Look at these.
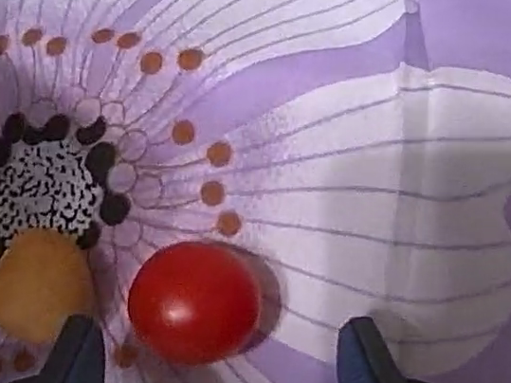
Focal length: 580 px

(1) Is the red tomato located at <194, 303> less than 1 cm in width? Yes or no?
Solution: No.
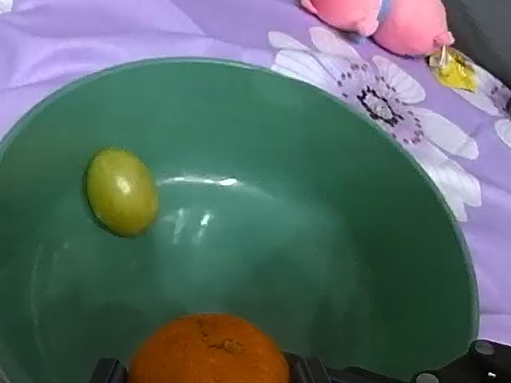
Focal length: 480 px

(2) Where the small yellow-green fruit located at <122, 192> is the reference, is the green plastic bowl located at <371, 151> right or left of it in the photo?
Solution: Right.
